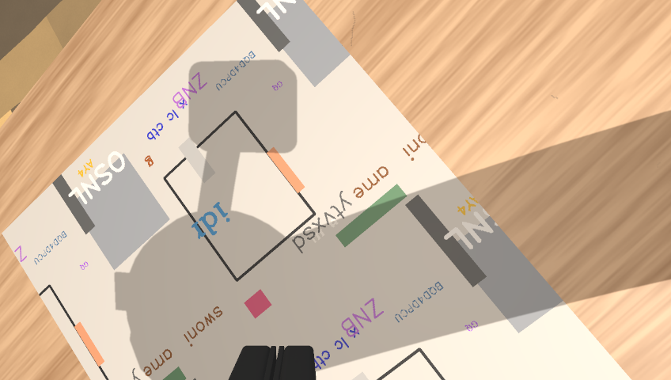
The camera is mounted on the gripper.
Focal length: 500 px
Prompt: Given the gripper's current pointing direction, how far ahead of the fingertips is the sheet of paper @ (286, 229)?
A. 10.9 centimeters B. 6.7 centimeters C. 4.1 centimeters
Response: A

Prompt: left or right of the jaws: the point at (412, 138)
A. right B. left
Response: A

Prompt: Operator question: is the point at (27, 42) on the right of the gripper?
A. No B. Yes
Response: A

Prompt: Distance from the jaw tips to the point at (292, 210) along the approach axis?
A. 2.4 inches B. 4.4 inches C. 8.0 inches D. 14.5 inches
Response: B

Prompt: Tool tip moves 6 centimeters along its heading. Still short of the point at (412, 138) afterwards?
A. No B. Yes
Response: B

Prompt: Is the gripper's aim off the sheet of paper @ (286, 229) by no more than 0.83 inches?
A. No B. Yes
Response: B

